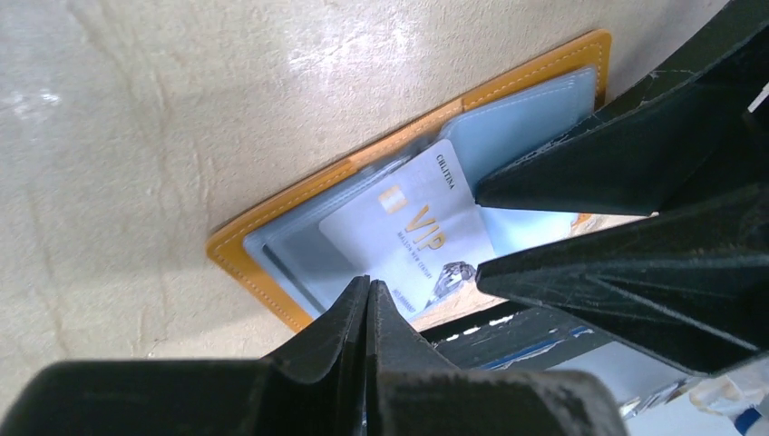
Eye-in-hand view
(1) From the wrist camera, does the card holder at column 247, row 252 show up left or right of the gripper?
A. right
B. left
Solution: B
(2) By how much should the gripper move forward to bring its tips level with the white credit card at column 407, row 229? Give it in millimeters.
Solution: 20 millimeters
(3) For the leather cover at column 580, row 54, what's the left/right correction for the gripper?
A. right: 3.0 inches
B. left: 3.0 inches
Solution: A
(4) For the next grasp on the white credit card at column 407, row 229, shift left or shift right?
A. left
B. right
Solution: B
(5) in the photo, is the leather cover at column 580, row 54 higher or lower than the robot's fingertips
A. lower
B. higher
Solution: B
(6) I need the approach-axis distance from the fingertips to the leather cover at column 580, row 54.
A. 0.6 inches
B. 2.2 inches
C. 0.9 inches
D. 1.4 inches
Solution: B
